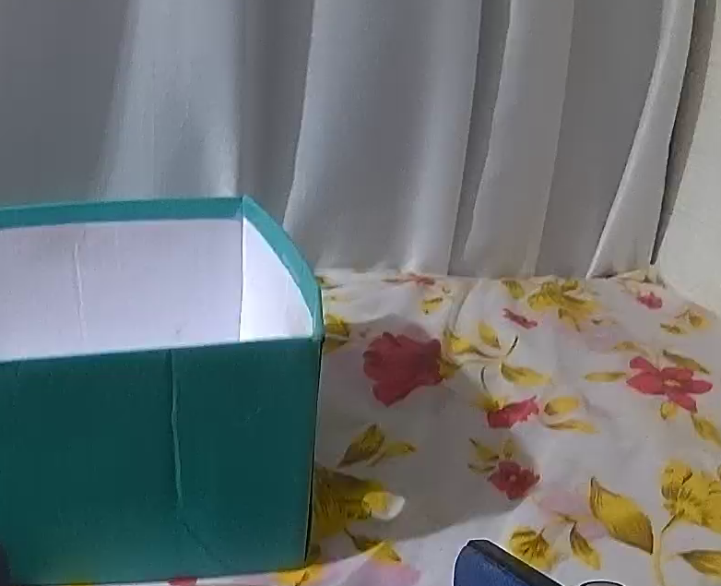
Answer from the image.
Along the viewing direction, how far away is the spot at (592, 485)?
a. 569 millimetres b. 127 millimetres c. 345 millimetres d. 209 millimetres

c

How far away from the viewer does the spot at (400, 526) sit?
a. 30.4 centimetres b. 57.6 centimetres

a

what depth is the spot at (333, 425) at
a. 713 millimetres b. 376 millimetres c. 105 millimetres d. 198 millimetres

b

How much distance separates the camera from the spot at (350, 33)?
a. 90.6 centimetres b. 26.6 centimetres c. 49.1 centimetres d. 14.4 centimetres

c

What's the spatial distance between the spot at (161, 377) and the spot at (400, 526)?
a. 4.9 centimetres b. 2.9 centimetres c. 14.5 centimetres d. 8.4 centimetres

c

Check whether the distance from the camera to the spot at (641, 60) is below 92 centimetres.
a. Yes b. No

a

